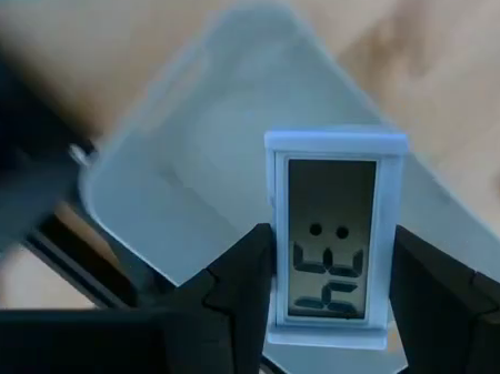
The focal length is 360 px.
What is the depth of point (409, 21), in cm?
21.6
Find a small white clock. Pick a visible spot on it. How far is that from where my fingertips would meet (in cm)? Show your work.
Where the fingertips would meet: pixel (326, 240), depth ≈ 11.0 cm
Small white clock: pixel (336, 167), depth ≈ 9.1 cm
Ahead = object depth − fingertip depth = 9.1 − 11.0 = -1.9 cm
Right of the fingertips ≈ 0.1 cm
Down from the fingertips ≈ -2.2 cm
Distance = √(ahead² + right² + down²) = √((-1.9)² + 0.1² + (-2.2)²) = 2.9 cm
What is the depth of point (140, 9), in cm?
21.8
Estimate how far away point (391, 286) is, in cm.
9.3
